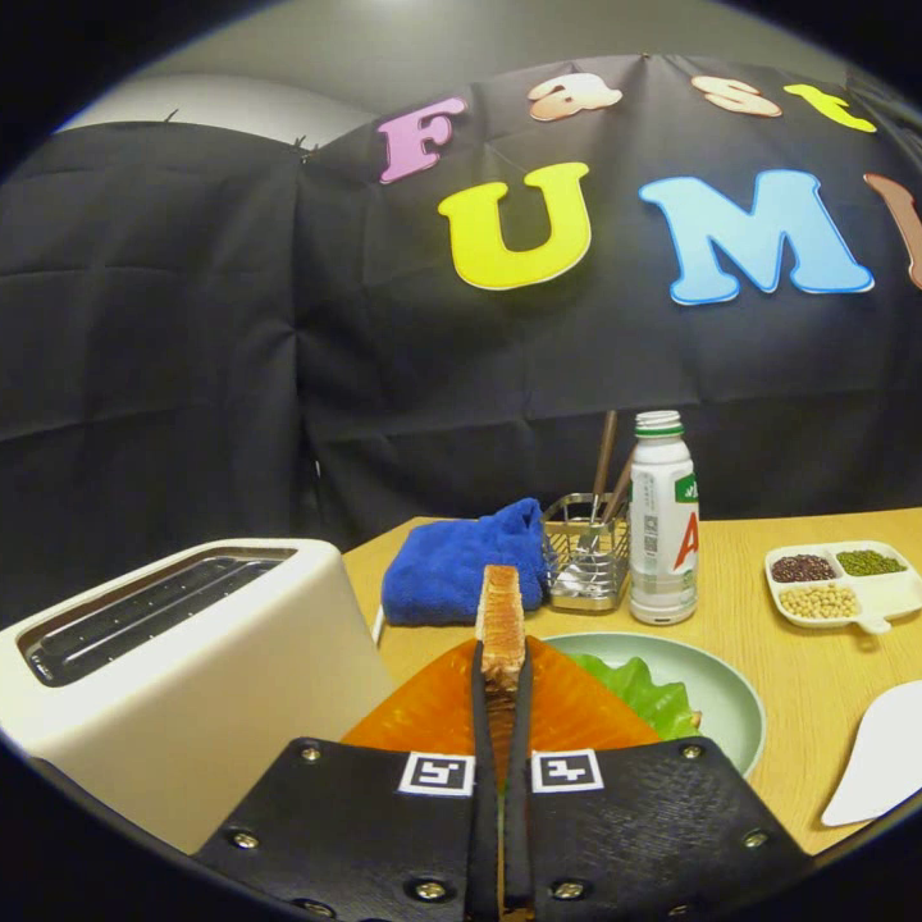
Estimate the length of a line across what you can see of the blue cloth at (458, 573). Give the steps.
Physical span ≈ 17.4 cm
Opposite edges: (382, 593), (552, 549)
Span in the image = √((552 − 382)² + (593 − 549)²) = 176 px
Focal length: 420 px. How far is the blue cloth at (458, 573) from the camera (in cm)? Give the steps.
Distance = focal length × physical span / span in the image = 420 × 17.4 / 176 = 41.5 cm
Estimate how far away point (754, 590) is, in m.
0.35
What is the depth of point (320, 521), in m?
1.03
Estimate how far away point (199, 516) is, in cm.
72.5
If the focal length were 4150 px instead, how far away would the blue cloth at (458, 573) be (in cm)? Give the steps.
Distance = focal length × physical span / span in the image = 4150 × 17.4 / 176 = 410.3 cm
